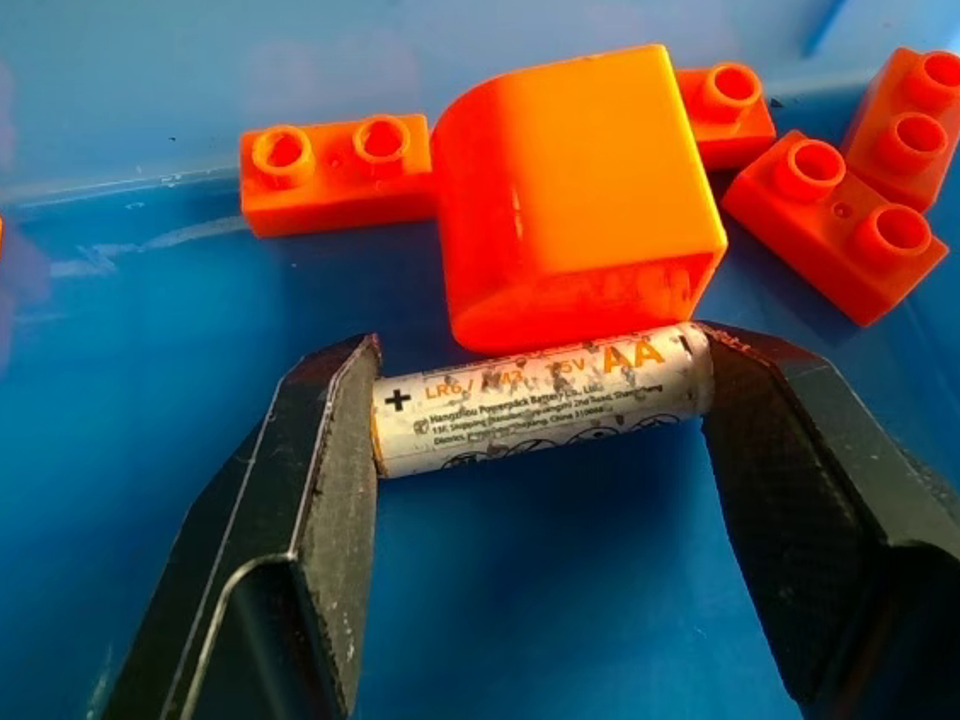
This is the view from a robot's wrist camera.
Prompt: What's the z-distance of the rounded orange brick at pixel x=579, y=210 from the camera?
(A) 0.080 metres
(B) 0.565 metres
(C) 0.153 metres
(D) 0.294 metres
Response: A

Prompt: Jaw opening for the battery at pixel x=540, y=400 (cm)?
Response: 1.3 centimetres

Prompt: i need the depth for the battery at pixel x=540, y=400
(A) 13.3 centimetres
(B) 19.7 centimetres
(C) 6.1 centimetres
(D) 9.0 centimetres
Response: D

